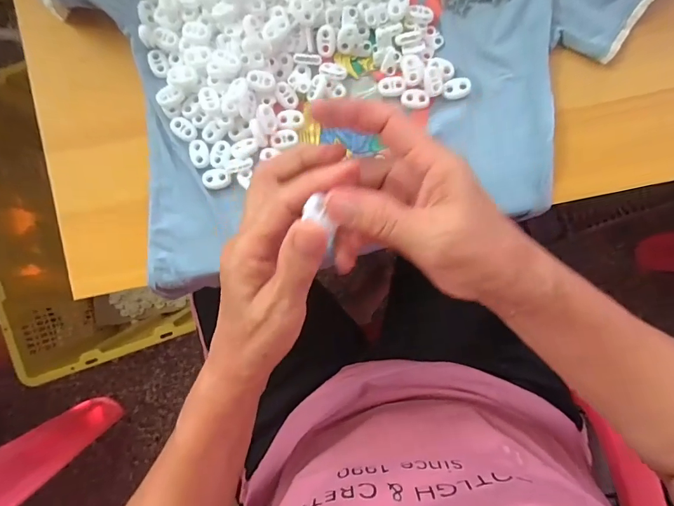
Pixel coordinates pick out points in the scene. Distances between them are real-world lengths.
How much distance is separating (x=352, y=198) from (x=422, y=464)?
0.604 ft

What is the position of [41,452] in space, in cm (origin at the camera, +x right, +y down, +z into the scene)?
(-50.2, 34.0, 68.2)

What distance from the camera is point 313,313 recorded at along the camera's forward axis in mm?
513

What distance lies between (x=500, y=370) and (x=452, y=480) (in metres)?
0.258

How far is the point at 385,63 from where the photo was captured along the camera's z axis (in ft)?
1.058

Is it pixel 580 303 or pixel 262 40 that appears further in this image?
pixel 262 40

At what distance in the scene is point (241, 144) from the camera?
1.049 ft

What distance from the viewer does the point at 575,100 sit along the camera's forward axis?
12.87 inches

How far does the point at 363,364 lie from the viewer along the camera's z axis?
436 mm

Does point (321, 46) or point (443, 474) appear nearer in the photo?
point (443, 474)

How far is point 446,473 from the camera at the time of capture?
257 mm

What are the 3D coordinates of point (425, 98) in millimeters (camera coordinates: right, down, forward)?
(71, -124, 322)

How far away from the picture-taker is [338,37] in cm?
31.9

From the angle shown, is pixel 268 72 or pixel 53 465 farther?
pixel 53 465

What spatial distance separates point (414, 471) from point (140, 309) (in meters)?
0.741

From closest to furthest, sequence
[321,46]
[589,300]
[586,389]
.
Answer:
[589,300] → [586,389] → [321,46]

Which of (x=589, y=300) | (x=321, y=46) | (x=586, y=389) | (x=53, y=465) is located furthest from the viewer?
(x=53, y=465)

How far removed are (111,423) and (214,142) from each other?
2.356 feet

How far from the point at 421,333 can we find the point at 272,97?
33.6 cm

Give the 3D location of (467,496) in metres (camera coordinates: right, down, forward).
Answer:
(0.075, 0.140, 0.230)

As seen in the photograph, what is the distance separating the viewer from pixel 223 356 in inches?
9.49

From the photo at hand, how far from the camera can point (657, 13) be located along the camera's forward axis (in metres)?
0.326

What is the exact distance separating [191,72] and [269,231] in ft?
0.561
